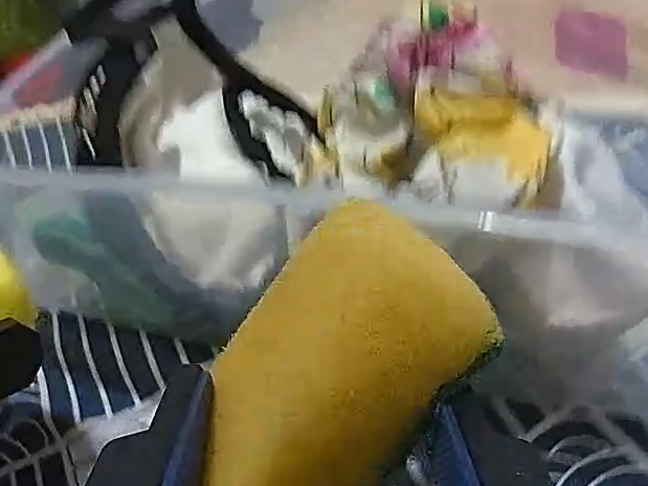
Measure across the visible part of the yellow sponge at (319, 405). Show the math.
Real size ≈ 3.7 cm
Edges: (233, 335), (394, 466)
Apparent size = √((394 - 233)² + (466 - 335)²) = 208 px
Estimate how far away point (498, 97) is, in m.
0.148
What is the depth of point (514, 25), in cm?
25.3
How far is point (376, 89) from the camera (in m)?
0.179
